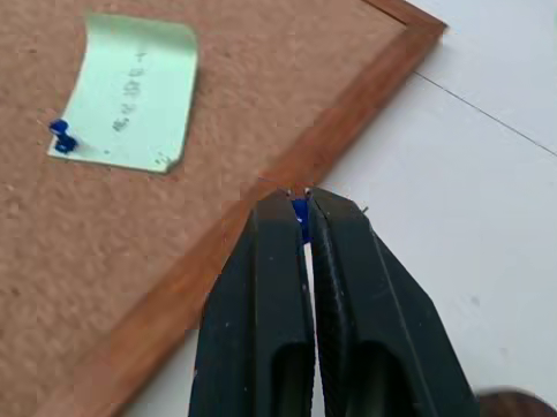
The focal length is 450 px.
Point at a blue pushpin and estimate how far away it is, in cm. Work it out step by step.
Pixel: (67, 143)
Edge pixels: (54, 121), (69, 151)
Apparent span = sqrt((69 - 54)**2 + (151 - 121)**2) = 34 px
Physical span ~ 1.4 cm
Distance = focal length * physical span / apparent span = 450 * 1.4 / 34 = 18.5 cm
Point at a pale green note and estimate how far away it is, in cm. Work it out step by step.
Pixel: (126, 114)
Edge pixels: (76, 83), (190, 103)
Apparent span = sqrt((190 - 76)**2 + (103 - 83)**2) = 116 px
Physical span ~ 5.3 cm
Distance = focal length * physical span / apparent span = 450 * 5.3 / 116 = 20.6 cm
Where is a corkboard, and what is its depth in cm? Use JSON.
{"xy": [49, 278], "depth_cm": 15.7}
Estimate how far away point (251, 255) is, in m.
0.074
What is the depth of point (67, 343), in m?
0.146
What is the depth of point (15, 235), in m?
0.164
